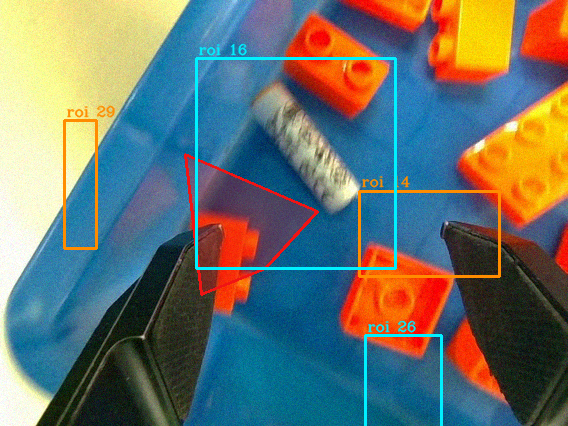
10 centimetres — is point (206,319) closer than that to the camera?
Yes
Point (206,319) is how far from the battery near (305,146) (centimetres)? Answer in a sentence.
The distance separating the battery near (305,146) and point (206,319) is roughly 6.8 centimetres.
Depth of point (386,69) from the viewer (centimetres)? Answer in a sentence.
In camera coordinates, point (386,69) has a depth of 12.1 centimetres.
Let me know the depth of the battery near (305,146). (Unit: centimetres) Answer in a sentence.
From the viewpoint of this photo, the battery near (305,146) is 12.2 centimetres away.
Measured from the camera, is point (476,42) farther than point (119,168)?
Yes
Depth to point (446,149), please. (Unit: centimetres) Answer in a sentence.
In camera coordinates, point (446,149) has a depth of 13.4 centimetres.
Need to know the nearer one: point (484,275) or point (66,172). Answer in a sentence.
Between point (484,275) and point (66,172), the lens is nearest to point (484,275).
